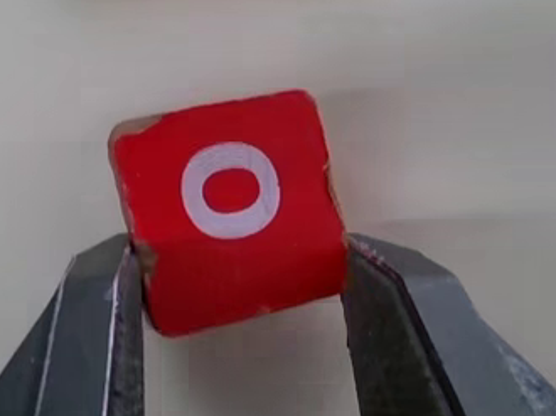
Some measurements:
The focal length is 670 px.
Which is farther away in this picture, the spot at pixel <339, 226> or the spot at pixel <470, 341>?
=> the spot at pixel <339, 226>
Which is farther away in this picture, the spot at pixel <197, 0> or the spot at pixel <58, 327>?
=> the spot at pixel <197, 0>
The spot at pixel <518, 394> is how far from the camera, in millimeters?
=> 66 millimetres
